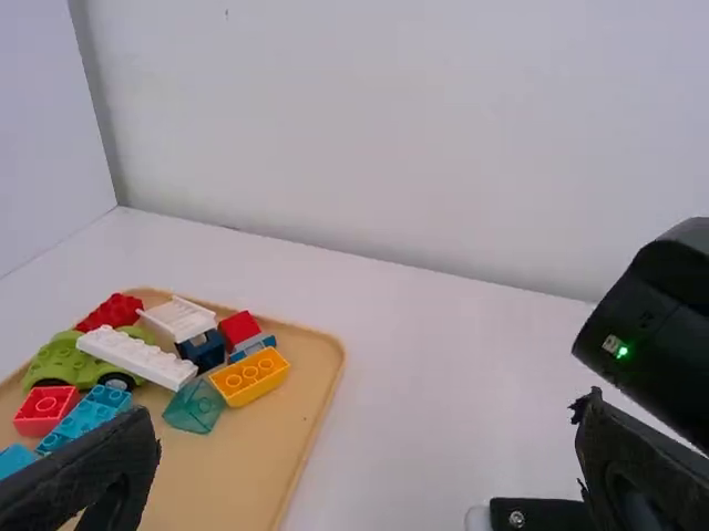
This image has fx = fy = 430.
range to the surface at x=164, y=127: 60.5 centimetres
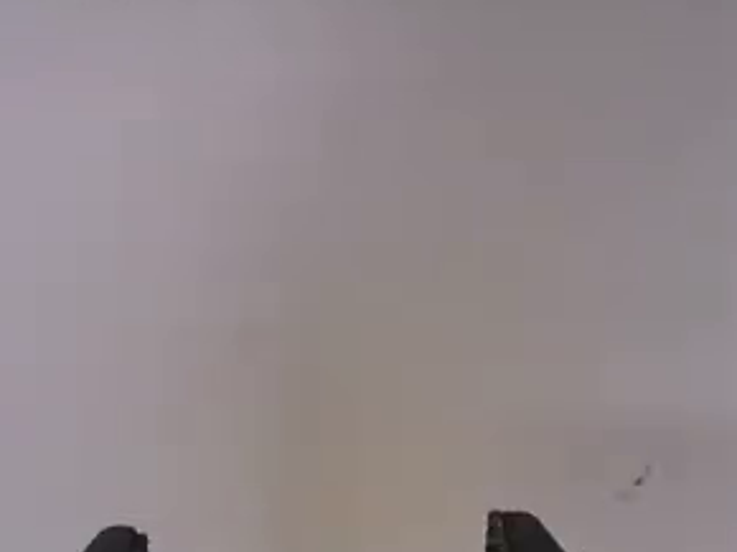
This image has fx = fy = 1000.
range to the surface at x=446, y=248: 12.9 centimetres
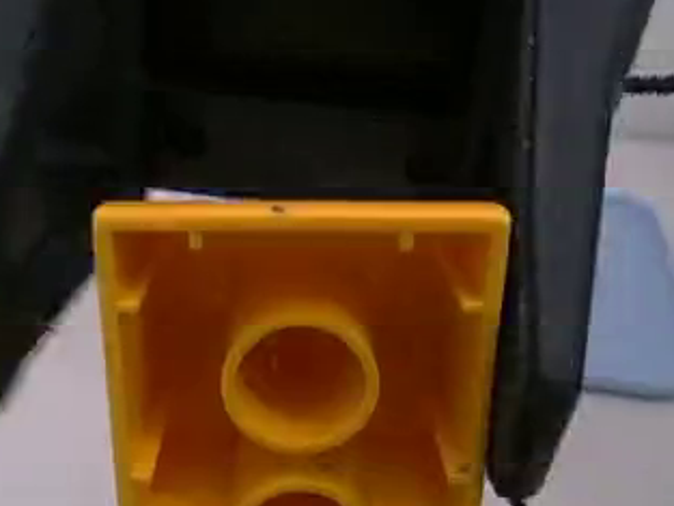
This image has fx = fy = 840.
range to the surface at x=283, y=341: 8.1 centimetres
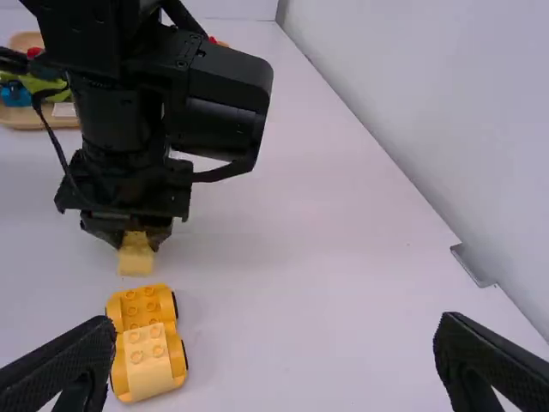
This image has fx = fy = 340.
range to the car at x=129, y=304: 30.3 centimetres
